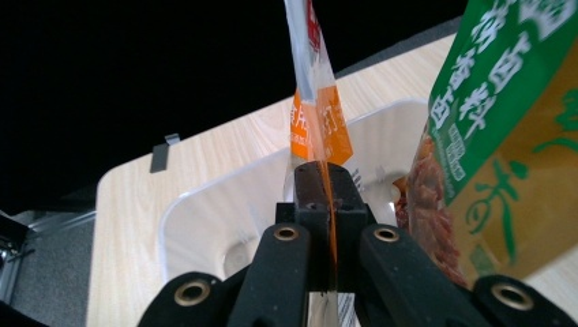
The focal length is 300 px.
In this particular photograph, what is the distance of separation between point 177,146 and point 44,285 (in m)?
1.057

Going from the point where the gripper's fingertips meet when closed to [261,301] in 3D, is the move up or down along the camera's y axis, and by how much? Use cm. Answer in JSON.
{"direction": "down", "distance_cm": 1.7}

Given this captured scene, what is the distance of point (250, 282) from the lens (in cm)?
5.6

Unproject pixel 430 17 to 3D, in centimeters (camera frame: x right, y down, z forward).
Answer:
(50.1, -52.0, 104.4)

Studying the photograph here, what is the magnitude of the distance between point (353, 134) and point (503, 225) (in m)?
0.138

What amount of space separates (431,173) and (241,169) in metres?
0.137

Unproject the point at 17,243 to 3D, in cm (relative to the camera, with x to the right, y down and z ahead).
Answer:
(-102.8, 30.2, 111.5)

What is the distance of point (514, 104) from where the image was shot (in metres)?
0.125

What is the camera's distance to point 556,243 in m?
0.097

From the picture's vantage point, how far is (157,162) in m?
0.382

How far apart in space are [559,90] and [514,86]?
0.024 meters

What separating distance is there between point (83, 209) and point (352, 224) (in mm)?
1373

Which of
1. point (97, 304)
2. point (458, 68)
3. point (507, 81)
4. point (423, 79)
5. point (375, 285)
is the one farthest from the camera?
point (423, 79)

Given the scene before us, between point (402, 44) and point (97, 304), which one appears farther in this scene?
point (402, 44)

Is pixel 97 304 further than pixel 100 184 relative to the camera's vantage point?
No

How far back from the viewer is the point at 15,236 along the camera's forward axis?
1.118 m

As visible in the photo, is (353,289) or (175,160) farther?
(175,160)

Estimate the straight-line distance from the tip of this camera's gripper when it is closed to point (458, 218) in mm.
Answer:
93

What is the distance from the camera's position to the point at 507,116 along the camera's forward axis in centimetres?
12.8

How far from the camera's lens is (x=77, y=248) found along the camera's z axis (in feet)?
3.601

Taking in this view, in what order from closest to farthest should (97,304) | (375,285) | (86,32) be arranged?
(375,285), (97,304), (86,32)

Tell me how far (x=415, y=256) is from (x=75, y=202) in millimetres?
1387

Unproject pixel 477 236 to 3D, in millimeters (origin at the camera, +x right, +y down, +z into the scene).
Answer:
(89, 34, 138)

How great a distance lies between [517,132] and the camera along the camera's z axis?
0.397 ft

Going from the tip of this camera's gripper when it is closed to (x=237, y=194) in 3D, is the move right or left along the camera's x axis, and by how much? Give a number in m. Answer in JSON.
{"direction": "left", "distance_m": 0.051}

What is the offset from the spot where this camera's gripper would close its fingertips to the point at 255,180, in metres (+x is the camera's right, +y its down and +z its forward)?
(-0.036, 0.007, 0.132)

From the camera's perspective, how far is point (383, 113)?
244 mm
